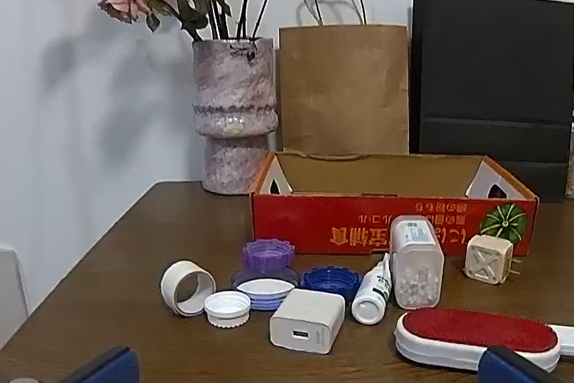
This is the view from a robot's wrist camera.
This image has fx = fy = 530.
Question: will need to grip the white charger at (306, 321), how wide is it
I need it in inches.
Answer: 2 in.

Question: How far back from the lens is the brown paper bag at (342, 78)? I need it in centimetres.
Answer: 81 cm.

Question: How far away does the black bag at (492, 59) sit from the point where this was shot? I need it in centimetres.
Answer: 75 cm.

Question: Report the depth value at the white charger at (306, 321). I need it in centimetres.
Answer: 41 cm.

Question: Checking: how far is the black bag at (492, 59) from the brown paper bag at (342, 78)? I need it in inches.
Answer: 9 in.

